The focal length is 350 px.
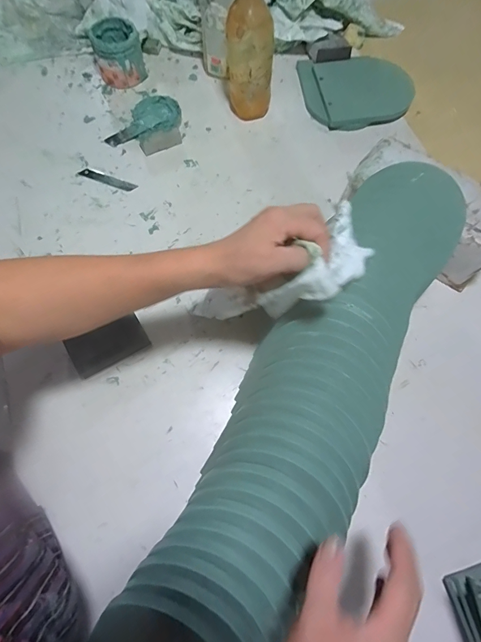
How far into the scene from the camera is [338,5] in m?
0.665

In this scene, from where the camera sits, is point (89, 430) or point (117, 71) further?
point (117, 71)

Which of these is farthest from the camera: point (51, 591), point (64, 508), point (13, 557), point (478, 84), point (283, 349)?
point (478, 84)

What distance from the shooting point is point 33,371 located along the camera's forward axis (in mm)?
473

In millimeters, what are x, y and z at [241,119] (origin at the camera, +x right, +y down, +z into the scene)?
(2, -368, 645)

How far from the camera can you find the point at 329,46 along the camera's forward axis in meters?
0.673

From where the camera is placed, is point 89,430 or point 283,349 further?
point 89,430

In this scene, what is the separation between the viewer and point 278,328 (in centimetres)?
40.5

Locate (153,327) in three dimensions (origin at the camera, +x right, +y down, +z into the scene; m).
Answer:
(-0.124, 0.009, 0.502)

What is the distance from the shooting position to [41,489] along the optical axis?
42.7cm

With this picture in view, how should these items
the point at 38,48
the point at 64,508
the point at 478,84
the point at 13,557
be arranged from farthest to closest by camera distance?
the point at 478,84 > the point at 38,48 > the point at 64,508 > the point at 13,557

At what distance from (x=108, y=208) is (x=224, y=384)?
345mm

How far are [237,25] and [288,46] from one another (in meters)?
0.247

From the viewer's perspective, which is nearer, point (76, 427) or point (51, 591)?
point (51, 591)

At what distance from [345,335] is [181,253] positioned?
0.609ft

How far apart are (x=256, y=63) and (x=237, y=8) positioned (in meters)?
0.071

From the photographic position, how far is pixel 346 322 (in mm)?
373

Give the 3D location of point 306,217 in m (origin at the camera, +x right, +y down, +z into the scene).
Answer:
(0.063, -0.098, 0.334)

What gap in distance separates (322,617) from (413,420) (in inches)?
12.23

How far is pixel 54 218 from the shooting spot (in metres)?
0.565

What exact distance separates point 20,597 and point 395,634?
25.0cm

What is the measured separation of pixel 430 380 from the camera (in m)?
0.494

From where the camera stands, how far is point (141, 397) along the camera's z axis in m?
0.476
